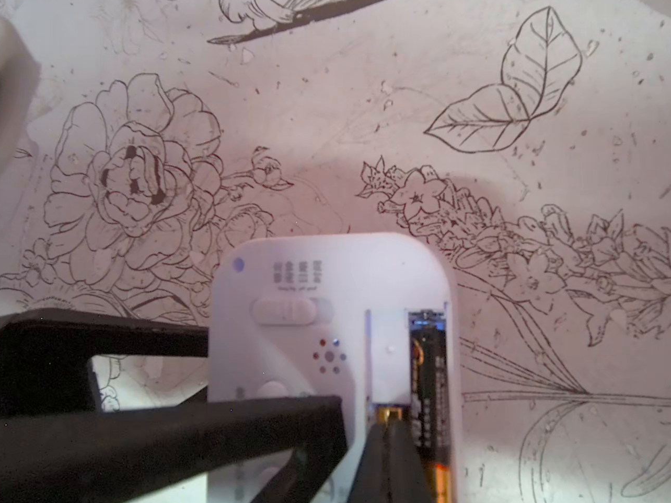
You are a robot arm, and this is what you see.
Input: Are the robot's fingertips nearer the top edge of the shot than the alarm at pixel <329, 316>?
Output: no
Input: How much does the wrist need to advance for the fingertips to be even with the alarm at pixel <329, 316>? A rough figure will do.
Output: approximately 0.02 metres
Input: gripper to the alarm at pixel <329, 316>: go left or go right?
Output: left
